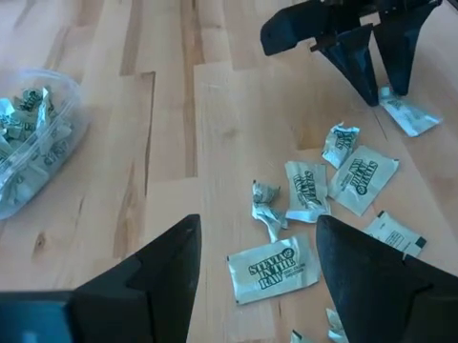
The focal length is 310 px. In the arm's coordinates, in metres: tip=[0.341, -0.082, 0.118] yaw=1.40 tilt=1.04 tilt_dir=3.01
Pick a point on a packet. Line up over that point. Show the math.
Packet: at (272, 270)
Going straight down, the gripper lands at: (259, 316)
Offset right in the image ≈ 0.011 m
Offset up in the image ≈ 0.027 m
Image right, in the arm's axes = (cos(yaw), sin(yaw)) = (cos(1.40), sin(1.40)) = (0.170, 0.985)
Image up, in the arm's axes = (-sin(yaw), cos(yaw)) = (-0.985, 0.170)
Move = offset right × image right + offset up × image up = 0.011 × (0.170, 0.985) + 0.027 × (-0.985, 0.170) = (-0.025, 0.015) m
Target = tip + move = (0.341, -0.082) + (-0.025, 0.015) = (0.316, -0.067) m
Length of the move = √((-0.025)² + 0.015²) = 0.029 m
Already lined up (within 0.02 m)? 0.029 ≥ 0.02, so no
